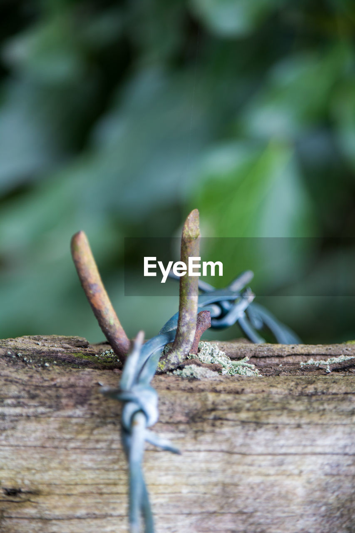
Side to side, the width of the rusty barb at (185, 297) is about 0.4 centimeters.
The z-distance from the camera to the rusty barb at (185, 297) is 16.2 centimeters.
